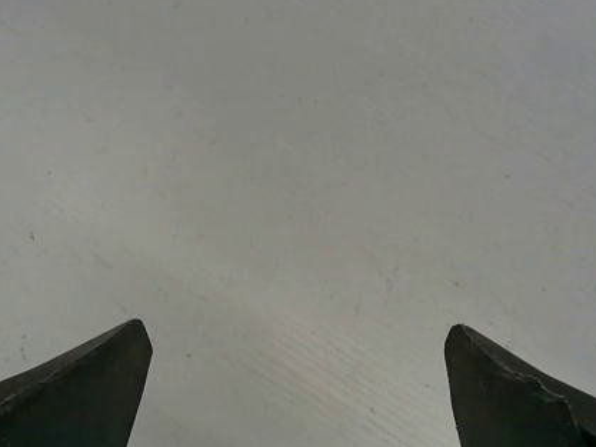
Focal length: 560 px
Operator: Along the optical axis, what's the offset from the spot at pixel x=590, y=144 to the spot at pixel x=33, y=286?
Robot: -4.0 centimetres
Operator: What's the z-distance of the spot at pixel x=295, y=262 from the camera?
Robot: 27.3 centimetres
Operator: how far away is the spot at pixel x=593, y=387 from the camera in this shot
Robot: 25.4 centimetres
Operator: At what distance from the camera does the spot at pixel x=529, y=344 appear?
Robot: 26.1 centimetres
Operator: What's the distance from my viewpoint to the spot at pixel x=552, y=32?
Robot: 33.2 centimetres
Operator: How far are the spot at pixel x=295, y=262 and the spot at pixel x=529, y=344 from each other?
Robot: 12.0 centimetres
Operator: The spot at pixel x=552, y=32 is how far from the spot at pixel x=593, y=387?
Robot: 20.5 centimetres
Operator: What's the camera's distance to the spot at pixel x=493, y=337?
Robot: 26.2 centimetres
